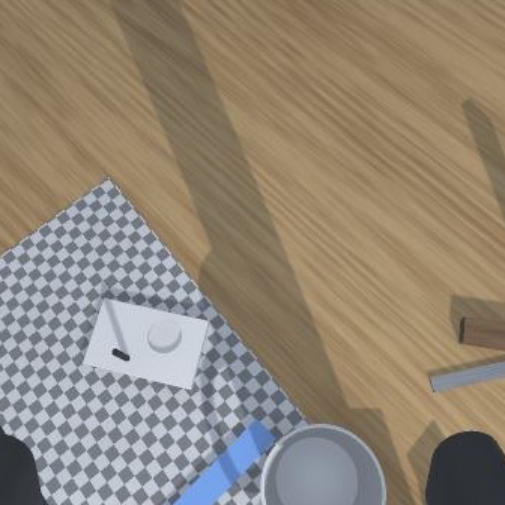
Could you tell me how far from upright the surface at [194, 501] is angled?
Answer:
90 degrees
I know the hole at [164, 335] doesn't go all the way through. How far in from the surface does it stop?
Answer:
4 mm
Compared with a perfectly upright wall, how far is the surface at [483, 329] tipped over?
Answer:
90 degrees
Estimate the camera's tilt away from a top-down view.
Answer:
21 degrees
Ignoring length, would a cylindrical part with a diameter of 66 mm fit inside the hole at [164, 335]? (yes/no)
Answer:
no
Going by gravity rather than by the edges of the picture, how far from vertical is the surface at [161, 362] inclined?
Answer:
90 degrees
